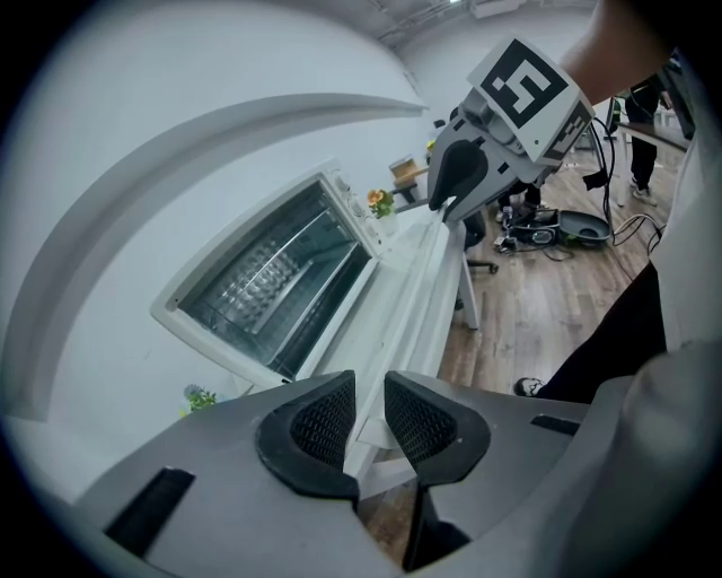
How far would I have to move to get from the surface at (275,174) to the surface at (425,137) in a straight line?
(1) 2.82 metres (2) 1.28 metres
1
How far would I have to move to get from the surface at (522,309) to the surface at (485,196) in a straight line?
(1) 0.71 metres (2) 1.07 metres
2
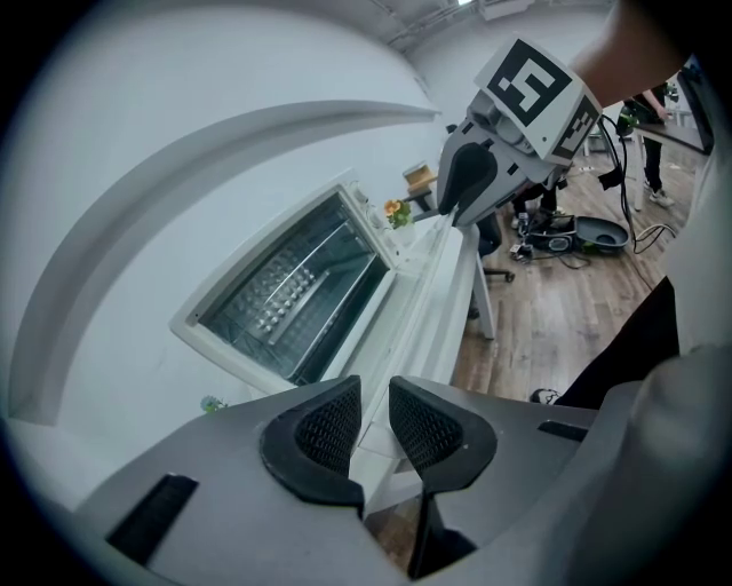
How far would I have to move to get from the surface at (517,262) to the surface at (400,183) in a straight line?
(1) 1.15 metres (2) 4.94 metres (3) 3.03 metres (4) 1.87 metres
1
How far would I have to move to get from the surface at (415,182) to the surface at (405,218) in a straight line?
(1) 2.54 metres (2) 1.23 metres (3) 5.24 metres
2
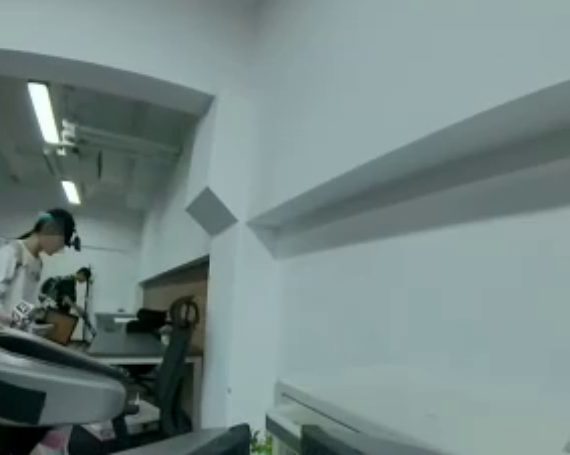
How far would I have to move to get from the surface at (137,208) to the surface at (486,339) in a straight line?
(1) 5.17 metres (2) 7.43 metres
1
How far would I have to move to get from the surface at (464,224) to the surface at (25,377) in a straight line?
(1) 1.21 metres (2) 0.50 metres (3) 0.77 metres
3
